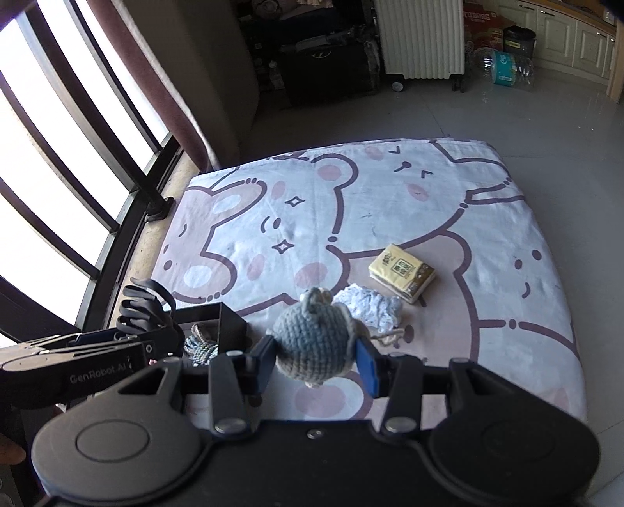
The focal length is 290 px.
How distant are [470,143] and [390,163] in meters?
0.19

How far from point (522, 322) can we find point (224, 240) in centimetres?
49.5

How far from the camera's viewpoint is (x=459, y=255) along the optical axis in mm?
383

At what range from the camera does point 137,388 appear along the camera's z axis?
0.07 metres

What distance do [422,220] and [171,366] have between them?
0.42 metres

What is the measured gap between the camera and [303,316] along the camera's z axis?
0.13m

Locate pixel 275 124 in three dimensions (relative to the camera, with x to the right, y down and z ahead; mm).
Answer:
(-167, -565, 1017)

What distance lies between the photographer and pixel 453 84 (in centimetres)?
92.8

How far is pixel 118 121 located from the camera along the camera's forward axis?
1.814ft

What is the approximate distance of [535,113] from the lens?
2.639ft

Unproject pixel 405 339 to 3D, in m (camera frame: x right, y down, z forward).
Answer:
(0.107, 0.085, 0.341)

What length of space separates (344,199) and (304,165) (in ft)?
0.43

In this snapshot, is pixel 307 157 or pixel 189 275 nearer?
pixel 189 275

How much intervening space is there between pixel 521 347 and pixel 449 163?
356 millimetres

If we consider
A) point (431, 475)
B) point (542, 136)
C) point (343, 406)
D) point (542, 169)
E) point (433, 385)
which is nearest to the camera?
point (431, 475)

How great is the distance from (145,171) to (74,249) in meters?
0.32

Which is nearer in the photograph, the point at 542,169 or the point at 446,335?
the point at 446,335

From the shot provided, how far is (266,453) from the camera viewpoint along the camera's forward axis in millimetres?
48

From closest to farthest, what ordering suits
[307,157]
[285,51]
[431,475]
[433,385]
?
[431,475] < [433,385] < [307,157] < [285,51]

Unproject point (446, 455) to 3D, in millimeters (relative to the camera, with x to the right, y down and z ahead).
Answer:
(25, 36, 44)

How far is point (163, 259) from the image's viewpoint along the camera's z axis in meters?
0.53

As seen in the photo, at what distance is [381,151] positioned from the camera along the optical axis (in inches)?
20.85

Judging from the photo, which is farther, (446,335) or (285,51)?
(285,51)
